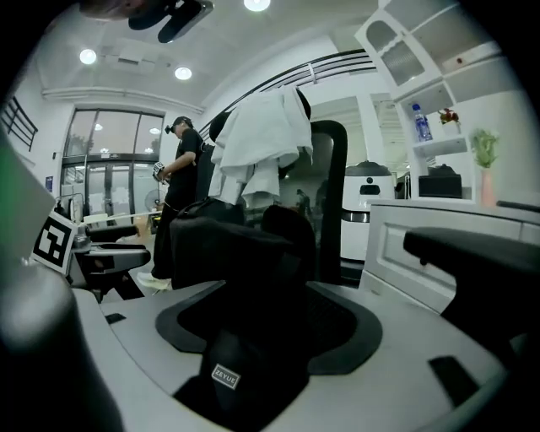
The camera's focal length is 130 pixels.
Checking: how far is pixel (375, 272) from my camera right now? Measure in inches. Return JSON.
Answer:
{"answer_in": 12.2}
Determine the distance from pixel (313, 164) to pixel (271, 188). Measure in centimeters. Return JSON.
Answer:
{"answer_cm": 14.5}
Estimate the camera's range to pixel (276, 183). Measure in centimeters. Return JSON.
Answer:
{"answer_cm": 27.2}
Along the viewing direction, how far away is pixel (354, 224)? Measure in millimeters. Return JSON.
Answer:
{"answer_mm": 959}
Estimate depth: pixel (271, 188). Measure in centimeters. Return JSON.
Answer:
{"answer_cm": 26.5}
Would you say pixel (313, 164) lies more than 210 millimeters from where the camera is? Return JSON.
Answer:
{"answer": true}
